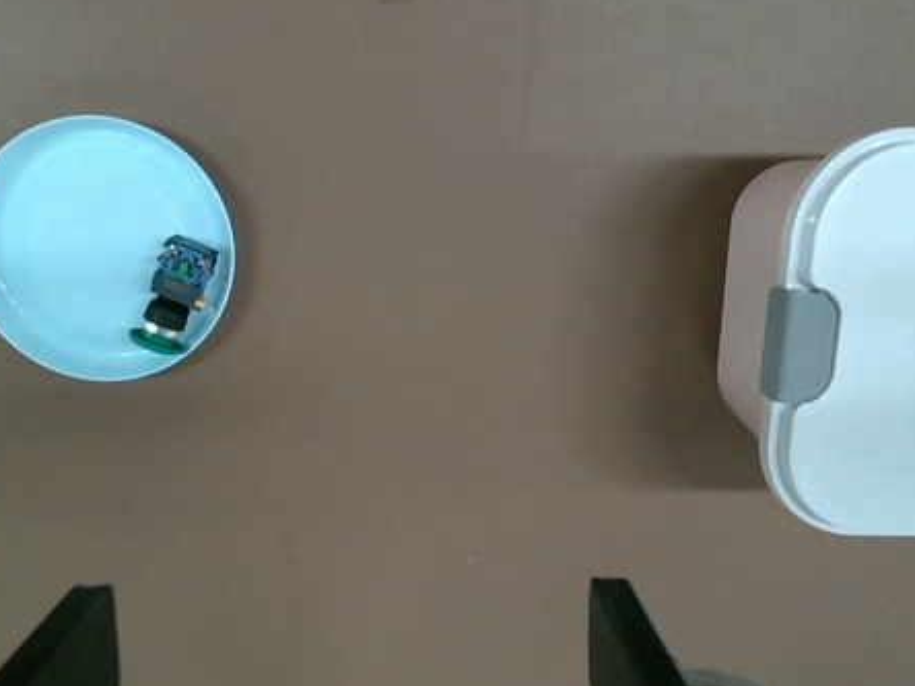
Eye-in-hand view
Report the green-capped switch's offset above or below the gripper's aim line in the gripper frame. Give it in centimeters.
Up: 2.9 cm.
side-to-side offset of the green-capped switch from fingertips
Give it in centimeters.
Left: 14.8 cm.
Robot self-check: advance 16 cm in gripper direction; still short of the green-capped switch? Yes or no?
Yes.
